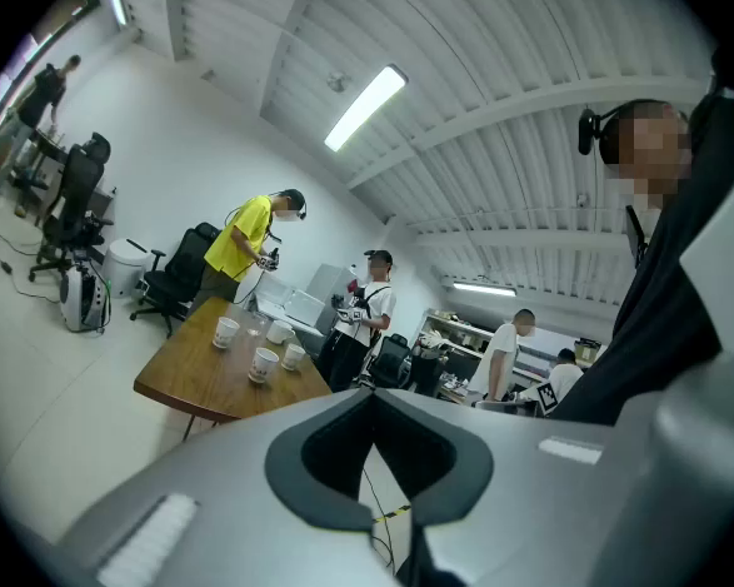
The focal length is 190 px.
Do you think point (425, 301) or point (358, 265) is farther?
point (425, 301)

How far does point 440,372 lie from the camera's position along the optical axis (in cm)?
205.1

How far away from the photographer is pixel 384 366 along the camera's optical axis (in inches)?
122.47

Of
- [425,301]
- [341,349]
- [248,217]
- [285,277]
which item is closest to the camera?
[248,217]

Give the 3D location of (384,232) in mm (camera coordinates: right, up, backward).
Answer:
(299, 1057, -3141)

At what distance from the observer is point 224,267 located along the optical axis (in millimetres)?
1166

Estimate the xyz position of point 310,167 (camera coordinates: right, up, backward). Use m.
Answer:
(-0.811, 1.812, -2.354)

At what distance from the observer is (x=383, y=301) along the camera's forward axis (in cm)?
156.2

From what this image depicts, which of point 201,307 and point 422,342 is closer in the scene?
point 201,307

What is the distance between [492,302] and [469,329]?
931mm

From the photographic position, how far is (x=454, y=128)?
3.922 ft

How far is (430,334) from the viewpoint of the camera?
3772 mm

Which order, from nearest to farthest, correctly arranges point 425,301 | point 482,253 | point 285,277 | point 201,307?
point 201,307 → point 285,277 → point 482,253 → point 425,301

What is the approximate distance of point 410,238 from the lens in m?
3.396

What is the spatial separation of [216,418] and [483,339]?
4143 mm

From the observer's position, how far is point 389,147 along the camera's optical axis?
1872 mm

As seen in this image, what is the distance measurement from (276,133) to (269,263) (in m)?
2.121

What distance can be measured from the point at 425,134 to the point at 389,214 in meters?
1.800

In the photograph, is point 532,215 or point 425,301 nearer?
point 532,215

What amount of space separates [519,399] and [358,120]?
79.82 inches

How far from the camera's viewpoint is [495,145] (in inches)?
48.74

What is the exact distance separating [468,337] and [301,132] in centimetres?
450.3

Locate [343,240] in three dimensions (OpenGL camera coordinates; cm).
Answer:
(-36.6, 80.8, -282.3)
